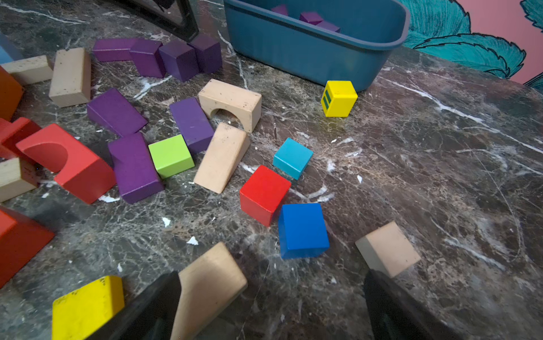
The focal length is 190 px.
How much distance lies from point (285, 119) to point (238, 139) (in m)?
0.075

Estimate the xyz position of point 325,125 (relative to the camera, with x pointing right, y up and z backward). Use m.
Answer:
(0.069, 0.055, -0.229)

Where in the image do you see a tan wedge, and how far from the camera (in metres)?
(206,282), 0.111 metres

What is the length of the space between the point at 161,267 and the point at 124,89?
0.695 feet

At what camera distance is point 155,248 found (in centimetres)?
14.5

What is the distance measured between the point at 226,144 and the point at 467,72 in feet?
1.401

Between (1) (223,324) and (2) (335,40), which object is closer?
(1) (223,324)

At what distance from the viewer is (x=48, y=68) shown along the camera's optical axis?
0.225m

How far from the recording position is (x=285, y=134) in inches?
8.50

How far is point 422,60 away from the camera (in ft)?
1.091

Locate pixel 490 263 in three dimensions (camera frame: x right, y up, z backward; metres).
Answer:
(0.186, -0.069, -0.160)

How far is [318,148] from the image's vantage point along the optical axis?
21.0cm

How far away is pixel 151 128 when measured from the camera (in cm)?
20.6

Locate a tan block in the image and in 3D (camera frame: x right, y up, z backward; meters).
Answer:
[387,250], at (0.087, -0.051, -0.139)

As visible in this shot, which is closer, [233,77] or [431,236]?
[431,236]

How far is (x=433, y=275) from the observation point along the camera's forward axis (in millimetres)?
151

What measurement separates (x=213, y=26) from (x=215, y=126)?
22.8 cm

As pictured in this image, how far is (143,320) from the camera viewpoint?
0.070m

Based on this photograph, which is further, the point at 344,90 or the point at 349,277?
the point at 344,90
